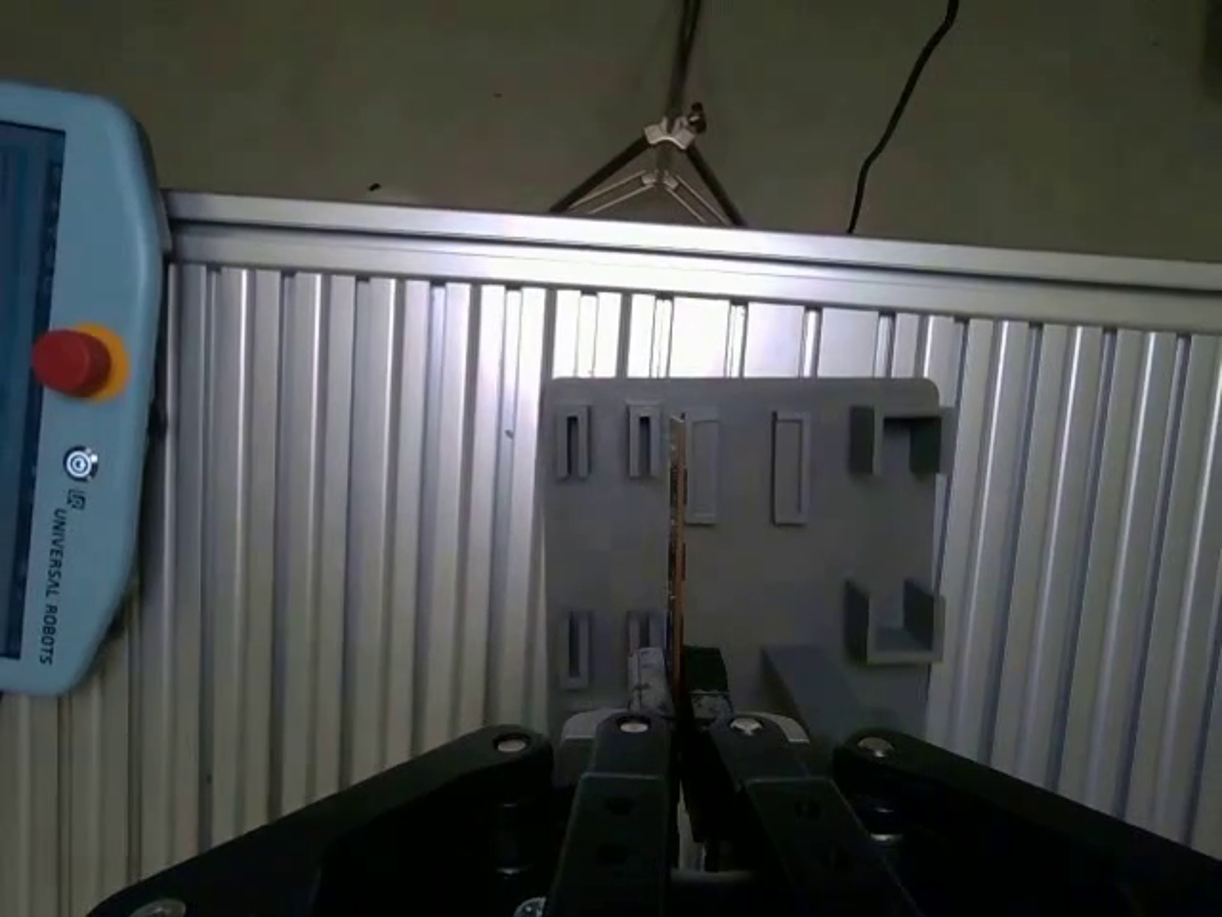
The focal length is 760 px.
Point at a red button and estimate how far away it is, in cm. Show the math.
Location: (69, 362)
Endpoints: (71, 329), (71, 394)
Apparent span = 394 - 329 = 65 px
Physical span ≈ 2.9 cm
Distance = focal length × physical span / apparent span = 760 × 2.9 / 65 = 33.9 cm
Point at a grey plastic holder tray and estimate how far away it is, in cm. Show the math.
Location: (812, 472)
Endpoints: (547, 550), (933, 556)
Apparent span = √((933 - 547)² + (556 - 550)²) = 386 px
Physical span ≈ 20.5 cm
Distance = focal length × physical span / apparent span = 760 × 20.5 / 386 = 40.4 cm
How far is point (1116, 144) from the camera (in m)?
1.118
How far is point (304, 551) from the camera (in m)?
0.407
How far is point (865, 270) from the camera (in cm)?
39.6
